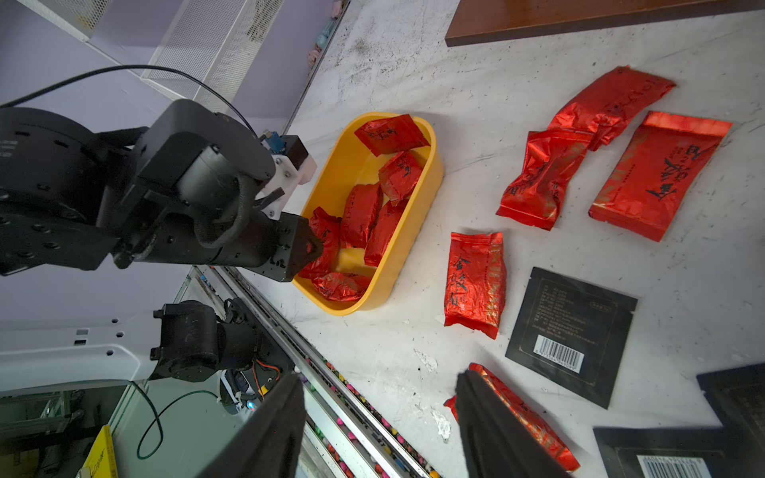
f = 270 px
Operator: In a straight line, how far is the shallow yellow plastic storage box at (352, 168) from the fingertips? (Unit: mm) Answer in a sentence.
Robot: The shallow yellow plastic storage box at (352, 168) is located 355 millimetres from the end effector's fingertips.
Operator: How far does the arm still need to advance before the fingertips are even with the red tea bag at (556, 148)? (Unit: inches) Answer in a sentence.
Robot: Counting only the direction the gripper points, the red tea bag at (556, 148) is ahead of the jaw tips by 8.3 inches.
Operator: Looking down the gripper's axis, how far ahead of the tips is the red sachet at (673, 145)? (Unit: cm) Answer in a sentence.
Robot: Projected onto the approach axis, the distance from the fingertips to the red sachet at (673, 145) comes to 17.8 centimetres.
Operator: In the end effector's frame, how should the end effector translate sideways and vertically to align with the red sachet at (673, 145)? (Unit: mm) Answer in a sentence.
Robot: The alignment correction needed for the red sachet at (673, 145) in the gripper's own frame is 254 millimetres to the right and 48 millimetres up.
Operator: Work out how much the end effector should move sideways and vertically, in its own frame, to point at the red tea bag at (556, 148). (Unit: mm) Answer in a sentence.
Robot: To center the red tea bag at (556, 148) on the tool axis, the gripper moves 174 millimetres to the right and 40 millimetres up.
